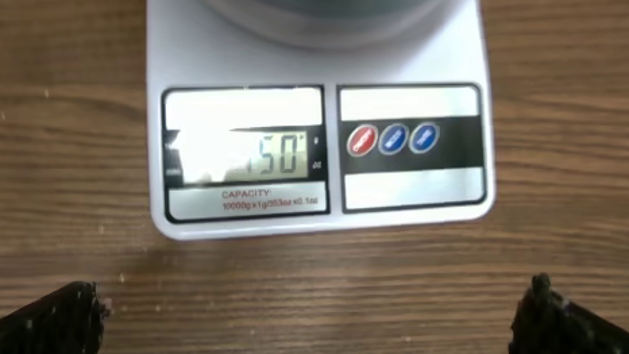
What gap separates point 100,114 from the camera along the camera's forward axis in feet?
0.64

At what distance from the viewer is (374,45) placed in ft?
0.64

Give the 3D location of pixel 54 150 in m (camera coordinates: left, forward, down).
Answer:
(0.113, 0.190, -0.012)

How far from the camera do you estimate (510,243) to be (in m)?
0.22

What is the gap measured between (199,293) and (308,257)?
0.05 m

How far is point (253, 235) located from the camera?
0.20 m

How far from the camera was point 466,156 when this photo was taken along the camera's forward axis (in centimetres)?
20.0

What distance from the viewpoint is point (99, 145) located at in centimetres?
19.4

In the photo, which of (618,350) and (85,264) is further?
(85,264)

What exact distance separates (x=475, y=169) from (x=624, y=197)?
9.6 cm

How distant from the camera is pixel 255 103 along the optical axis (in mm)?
185

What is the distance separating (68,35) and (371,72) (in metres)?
0.14

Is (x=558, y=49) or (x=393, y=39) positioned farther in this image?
(x=558, y=49)

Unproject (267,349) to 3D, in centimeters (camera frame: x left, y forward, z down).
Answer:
(2.0, 19.4, 7.4)

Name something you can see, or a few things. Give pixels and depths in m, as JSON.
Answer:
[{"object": "scale", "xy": [456, 45], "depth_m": 0.201}]

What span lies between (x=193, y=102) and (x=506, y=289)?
0.17 metres

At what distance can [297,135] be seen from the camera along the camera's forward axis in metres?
0.19

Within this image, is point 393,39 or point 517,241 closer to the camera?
point 393,39
